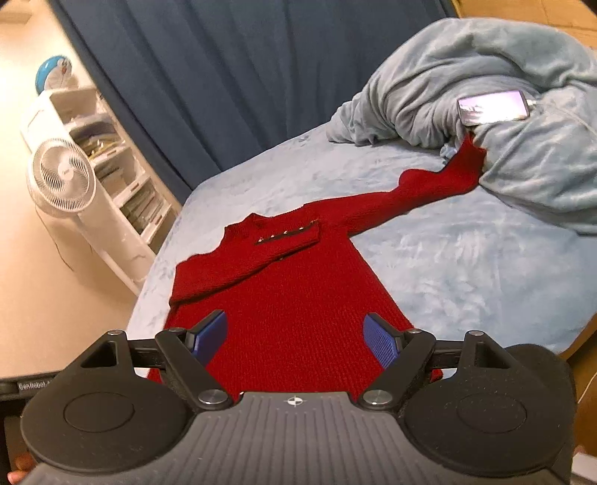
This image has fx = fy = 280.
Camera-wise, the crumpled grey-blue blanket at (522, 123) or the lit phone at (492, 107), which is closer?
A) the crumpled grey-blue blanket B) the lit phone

A

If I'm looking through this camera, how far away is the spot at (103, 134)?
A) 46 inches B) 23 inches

A

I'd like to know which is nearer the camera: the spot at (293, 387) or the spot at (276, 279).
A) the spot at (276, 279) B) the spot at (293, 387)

B

